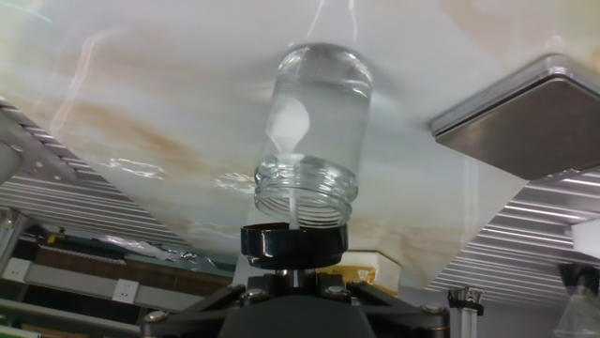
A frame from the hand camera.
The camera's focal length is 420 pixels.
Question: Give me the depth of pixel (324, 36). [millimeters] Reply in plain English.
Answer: Along the camera's viewing axis, pixel (324, 36) is 259 mm out.

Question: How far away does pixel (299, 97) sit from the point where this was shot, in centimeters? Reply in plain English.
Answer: The depth of pixel (299, 97) is 25.2 cm.

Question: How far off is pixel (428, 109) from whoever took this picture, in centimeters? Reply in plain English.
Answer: Along the camera's viewing axis, pixel (428, 109) is 30.9 cm out.

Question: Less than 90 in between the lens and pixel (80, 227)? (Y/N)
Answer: Y

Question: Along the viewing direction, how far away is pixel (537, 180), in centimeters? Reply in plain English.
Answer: Pixel (537, 180) is at a depth of 38.3 cm.

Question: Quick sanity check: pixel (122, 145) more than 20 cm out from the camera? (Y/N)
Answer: Y

